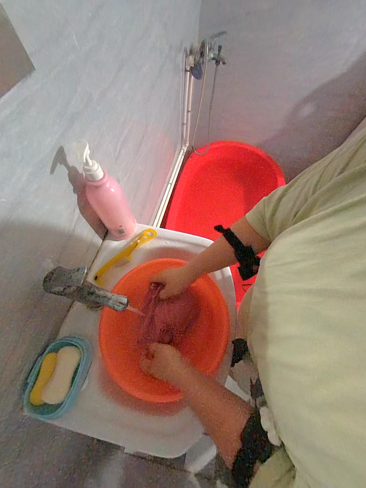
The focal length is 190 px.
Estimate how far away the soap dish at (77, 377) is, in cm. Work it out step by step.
Opposite edges: (76, 336), (38, 419)
Real span parallel to the image plane ≈ 17.8 cm
Span in pixels = √((76 − 38)² + (419 − 336)²) = 91 px
Distance from the camera = focal length × real span / span in pixels = 190 × 17.8 / 91 = 37.2 cm
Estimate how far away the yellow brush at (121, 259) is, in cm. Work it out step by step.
Opposite edges: (94, 281), (154, 229)
Real span parallel to the image plane ≈ 22.0 cm
Span in pixels = √((154 − 94)² + (281 − 229)²) = 79 px
Distance from the camera = focal length × real span / span in pixels = 190 × 22.0 / 79 = 52.9 cm
